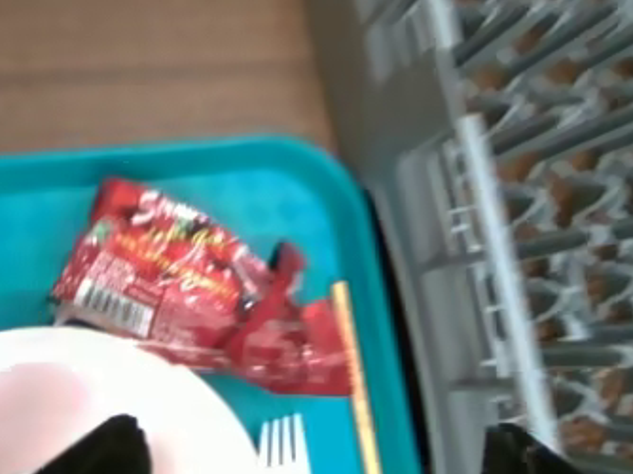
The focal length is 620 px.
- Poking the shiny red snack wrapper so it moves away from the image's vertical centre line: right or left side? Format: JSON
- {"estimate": "right"}
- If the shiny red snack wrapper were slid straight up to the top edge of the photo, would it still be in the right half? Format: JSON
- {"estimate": "no"}
